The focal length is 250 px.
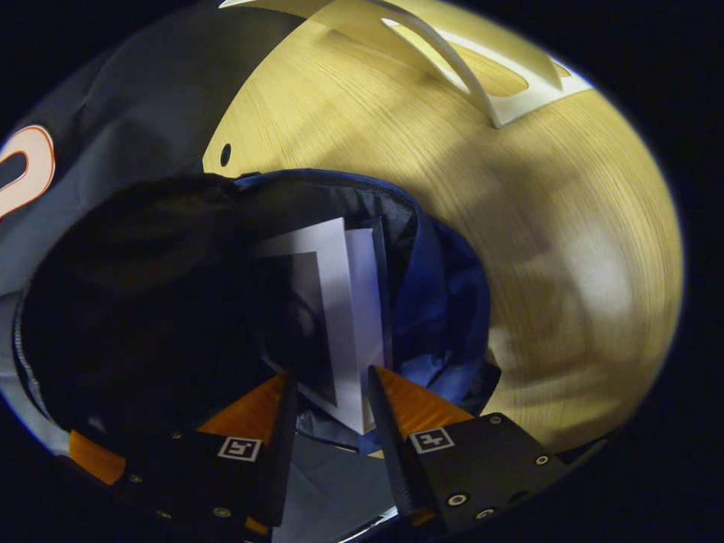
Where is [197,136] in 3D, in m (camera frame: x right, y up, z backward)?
(-0.350, 0.359, -0.370)

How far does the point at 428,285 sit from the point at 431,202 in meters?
0.070

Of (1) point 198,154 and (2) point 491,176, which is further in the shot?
(1) point 198,154

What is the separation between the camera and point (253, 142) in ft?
0.977

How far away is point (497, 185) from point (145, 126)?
0.562m

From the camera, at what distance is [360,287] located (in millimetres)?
132

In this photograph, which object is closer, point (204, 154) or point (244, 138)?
point (244, 138)

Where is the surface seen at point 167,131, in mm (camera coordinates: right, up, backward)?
(-378, 343, -296)

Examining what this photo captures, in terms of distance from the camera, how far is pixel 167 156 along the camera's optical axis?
357mm

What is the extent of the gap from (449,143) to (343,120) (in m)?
0.113

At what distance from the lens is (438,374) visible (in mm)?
159

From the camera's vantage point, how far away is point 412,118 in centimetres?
15.6

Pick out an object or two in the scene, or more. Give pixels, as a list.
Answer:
- book (337, 317)

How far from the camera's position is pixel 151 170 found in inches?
13.81

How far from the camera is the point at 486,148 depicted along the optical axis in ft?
0.426

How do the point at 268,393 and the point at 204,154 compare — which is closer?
the point at 268,393

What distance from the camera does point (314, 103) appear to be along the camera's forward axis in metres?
0.211

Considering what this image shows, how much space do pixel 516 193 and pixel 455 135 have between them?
0.063m
